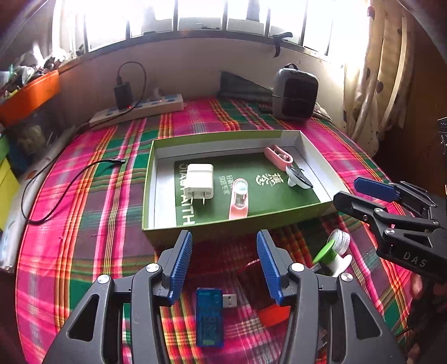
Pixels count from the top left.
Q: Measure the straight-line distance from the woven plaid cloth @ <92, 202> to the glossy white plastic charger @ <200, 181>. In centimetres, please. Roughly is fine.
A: 16
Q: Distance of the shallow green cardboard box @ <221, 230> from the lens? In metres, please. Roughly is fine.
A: 0.15
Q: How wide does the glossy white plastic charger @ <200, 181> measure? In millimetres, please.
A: 35
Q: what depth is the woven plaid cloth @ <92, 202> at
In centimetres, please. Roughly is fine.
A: 19
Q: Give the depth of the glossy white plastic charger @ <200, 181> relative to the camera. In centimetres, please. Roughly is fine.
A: 20
